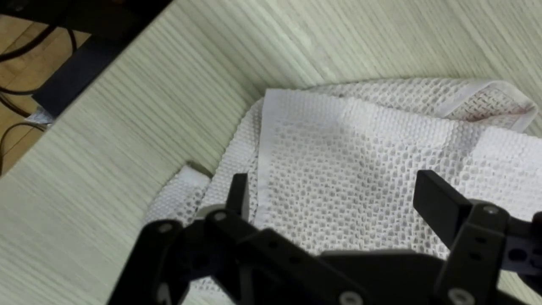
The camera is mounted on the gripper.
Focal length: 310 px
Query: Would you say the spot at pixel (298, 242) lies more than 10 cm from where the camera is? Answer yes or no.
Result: Yes.
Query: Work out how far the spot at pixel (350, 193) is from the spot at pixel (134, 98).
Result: 15.0 cm.
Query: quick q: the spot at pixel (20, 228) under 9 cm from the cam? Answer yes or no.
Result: No.
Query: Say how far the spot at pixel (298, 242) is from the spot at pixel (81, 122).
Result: 15.6 cm.
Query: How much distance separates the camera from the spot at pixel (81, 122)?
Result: 18.9 cm.
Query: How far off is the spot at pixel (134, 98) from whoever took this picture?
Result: 18.9 cm.
